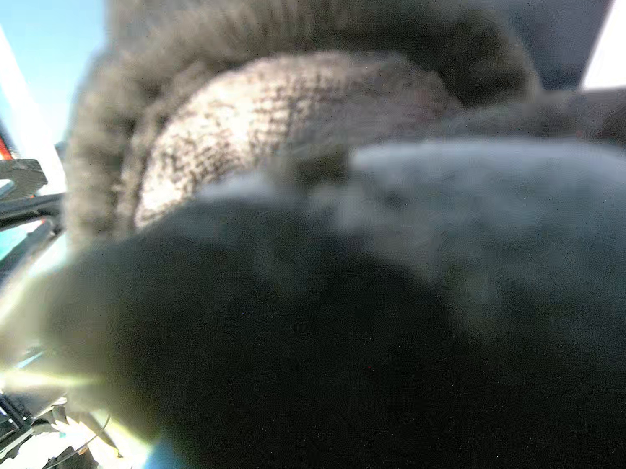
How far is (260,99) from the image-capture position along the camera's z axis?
5.4cm

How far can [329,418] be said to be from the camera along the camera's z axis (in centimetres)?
6.0

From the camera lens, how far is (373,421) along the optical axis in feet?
0.196

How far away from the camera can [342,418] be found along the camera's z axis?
0.202 ft

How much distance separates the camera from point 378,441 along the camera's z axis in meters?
0.057

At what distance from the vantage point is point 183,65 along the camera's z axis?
0.056m

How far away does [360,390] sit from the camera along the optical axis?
6.2 centimetres

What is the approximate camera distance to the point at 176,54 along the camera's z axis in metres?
0.056

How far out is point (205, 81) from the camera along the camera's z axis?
0.057 m
